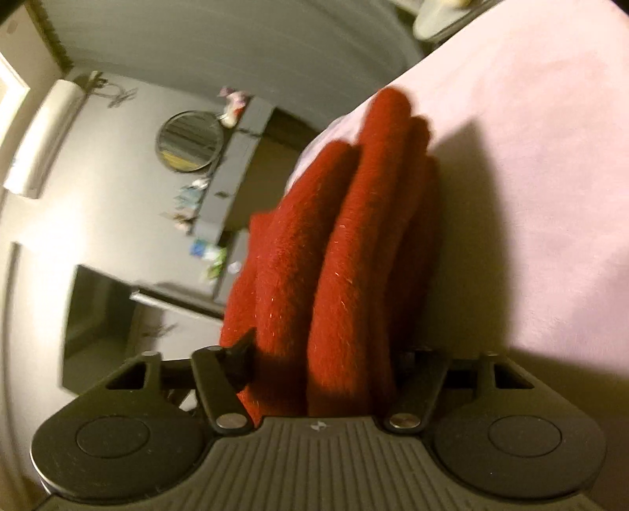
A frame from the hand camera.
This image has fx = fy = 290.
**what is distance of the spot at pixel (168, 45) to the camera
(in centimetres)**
106.4

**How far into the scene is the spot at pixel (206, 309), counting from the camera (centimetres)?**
160.4

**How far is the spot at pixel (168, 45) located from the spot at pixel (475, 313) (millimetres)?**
1750

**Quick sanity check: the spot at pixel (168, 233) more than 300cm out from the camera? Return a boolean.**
false

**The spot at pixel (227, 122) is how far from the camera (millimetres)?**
1678

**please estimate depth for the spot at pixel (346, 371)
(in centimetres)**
8.4

